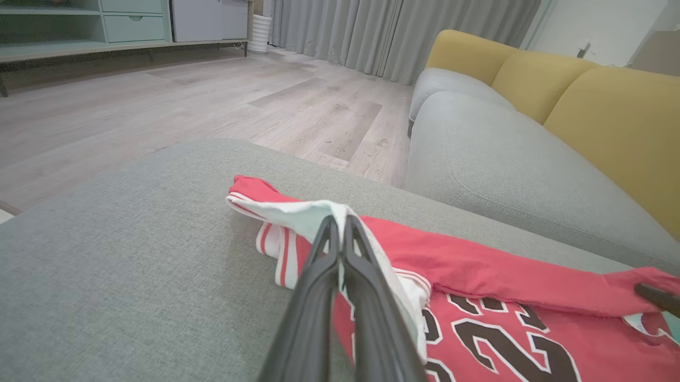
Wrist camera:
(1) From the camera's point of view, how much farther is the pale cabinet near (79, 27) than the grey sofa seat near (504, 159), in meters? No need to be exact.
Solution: 0.70 meters.
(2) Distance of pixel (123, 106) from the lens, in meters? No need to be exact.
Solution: 1.19 meters.
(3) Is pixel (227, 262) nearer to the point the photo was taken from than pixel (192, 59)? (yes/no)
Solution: Yes.
